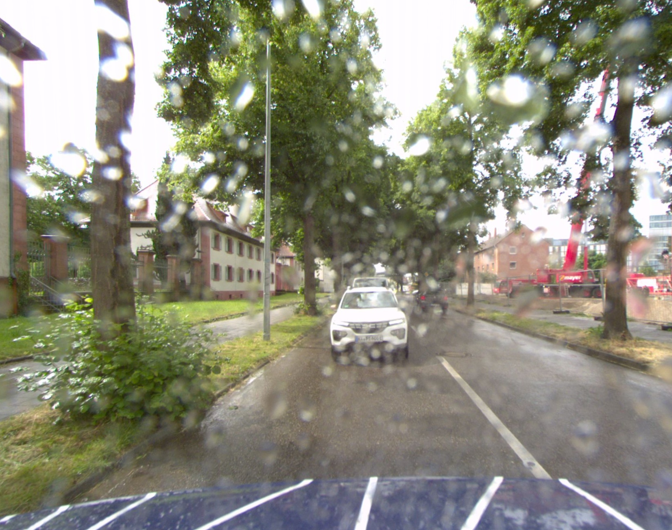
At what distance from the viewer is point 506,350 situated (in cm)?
895

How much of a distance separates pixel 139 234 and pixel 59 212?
10669mm

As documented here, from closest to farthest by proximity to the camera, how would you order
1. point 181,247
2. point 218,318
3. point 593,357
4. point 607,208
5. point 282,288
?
1. point 593,357
2. point 607,208
3. point 218,318
4. point 181,247
5. point 282,288

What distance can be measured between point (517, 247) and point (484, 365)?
6555 cm

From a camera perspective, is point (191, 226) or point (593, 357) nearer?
point (593, 357)

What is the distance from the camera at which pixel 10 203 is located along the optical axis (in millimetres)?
17076

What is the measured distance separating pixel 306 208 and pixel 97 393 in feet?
44.1

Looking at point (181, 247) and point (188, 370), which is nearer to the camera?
point (188, 370)

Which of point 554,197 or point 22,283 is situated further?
point 22,283

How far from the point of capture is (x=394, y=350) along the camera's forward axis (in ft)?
23.1

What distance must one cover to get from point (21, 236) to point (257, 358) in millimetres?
15249

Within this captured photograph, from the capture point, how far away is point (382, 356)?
6955mm

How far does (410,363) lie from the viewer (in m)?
7.40

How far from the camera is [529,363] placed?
7172 millimetres

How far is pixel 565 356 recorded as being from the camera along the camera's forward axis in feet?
25.8

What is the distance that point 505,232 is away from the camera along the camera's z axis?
7400 cm

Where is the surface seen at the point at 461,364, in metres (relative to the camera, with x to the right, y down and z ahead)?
(2.62, 2.07, 7.29)

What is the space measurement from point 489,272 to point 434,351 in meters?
61.7

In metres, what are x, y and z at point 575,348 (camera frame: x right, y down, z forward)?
(5.83, 2.02, 8.28)

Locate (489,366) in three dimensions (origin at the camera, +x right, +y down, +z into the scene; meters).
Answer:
(3.07, 2.02, 6.90)

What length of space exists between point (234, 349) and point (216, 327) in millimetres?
5343

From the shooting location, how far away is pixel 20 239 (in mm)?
17530

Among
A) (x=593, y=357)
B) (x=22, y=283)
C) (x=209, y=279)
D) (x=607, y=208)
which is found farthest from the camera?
(x=209, y=279)
